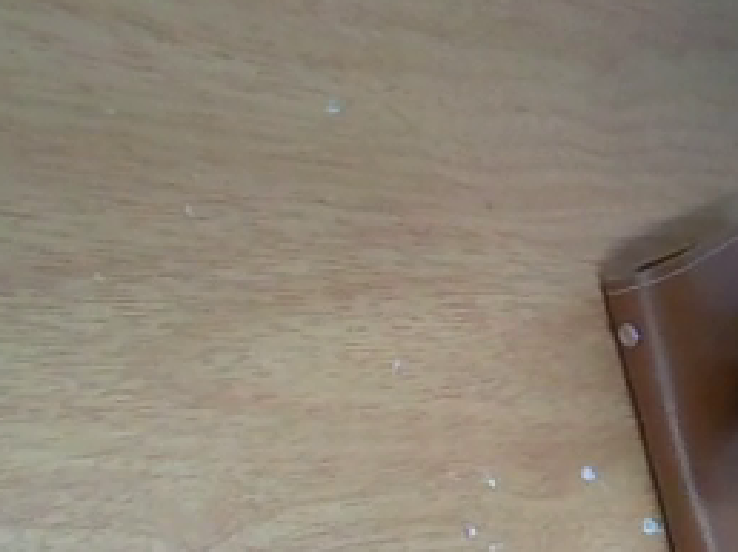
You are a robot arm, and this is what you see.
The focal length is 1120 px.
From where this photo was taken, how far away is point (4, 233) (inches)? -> 8.7 inches.
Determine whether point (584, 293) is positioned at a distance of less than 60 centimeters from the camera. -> Yes.
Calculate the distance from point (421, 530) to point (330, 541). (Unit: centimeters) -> 2.5 centimeters.
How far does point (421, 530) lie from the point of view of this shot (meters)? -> 0.266 meters.
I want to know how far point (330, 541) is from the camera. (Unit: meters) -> 0.252 meters.
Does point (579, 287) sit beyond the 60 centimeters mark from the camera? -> No.
